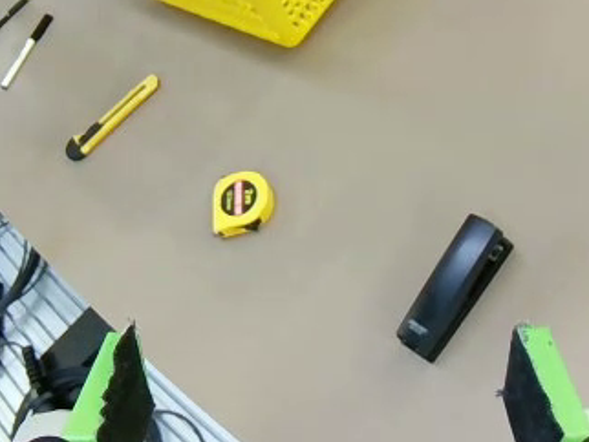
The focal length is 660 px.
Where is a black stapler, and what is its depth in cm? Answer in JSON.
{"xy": [478, 249], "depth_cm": 48.9}
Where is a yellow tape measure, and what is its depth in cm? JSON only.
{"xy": [242, 194], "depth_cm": 63.4}
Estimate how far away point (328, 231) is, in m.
0.603
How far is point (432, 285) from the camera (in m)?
0.494
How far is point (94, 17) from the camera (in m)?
0.922
